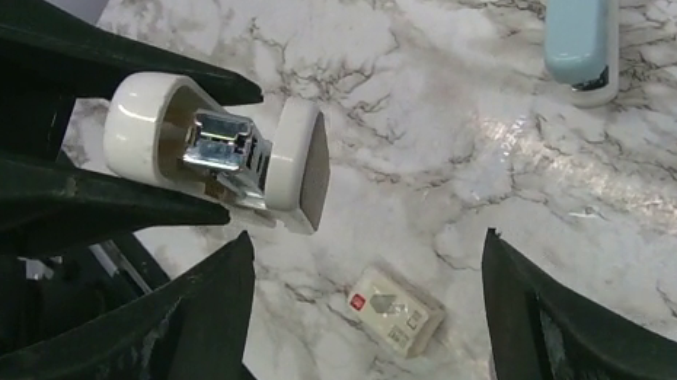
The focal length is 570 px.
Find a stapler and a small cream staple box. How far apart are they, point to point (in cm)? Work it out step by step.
Stapler: at (583, 42), depth ≈ 27.2 cm
Small cream staple box: at (402, 316), depth ≈ 33.0 cm
Gap in the image plane ≈ 16.8 cm
Depth gap = 33.0 - 27.2 = 5.8 cm
Total distance = √(gap in the image plane² + depth gap²) = √(16.8² + 5.8²) = 17.8 cm
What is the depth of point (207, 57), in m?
0.510
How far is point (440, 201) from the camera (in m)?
0.352
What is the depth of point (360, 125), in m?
0.399
